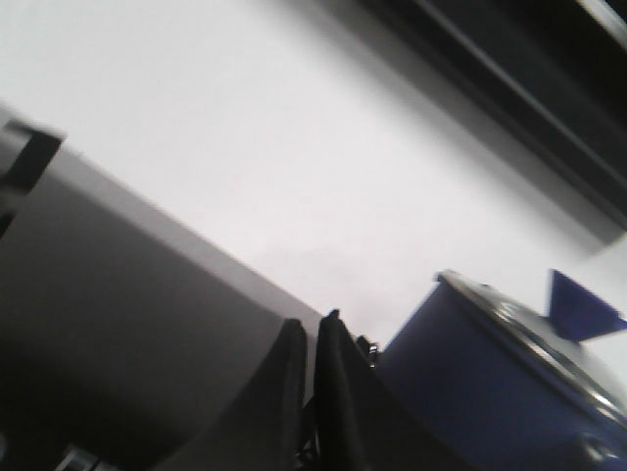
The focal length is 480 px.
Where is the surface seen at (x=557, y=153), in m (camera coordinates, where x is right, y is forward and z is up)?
(0.258, 0.515, 0.066)

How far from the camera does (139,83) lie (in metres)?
0.515

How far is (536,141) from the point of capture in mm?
513

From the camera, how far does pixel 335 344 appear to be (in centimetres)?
9.4

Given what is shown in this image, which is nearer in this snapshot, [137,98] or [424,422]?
[424,422]

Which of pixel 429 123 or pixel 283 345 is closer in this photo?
pixel 283 345

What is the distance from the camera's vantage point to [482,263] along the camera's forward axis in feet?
1.994

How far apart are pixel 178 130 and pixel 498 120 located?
349 mm

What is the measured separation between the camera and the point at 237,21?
50.9 centimetres

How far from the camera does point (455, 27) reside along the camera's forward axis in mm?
486

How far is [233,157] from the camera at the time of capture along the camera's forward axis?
0.544 meters

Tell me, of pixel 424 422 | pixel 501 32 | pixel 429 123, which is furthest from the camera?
pixel 429 123

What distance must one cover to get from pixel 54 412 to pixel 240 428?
220mm

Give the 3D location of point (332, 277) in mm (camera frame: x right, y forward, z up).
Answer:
(23, 592, -75)

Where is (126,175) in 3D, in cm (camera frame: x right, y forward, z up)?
(-20.8, 54.0, 4.5)

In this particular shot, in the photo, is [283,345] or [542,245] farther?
[542,245]

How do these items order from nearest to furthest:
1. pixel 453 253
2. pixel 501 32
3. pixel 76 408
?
pixel 76 408 < pixel 501 32 < pixel 453 253

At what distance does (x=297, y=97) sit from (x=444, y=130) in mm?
175

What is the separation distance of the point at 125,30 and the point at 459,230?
1.430 ft

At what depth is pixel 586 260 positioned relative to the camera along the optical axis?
624mm

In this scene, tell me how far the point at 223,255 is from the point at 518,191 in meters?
0.364

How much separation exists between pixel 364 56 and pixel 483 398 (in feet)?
1.248

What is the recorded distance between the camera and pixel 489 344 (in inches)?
10.87
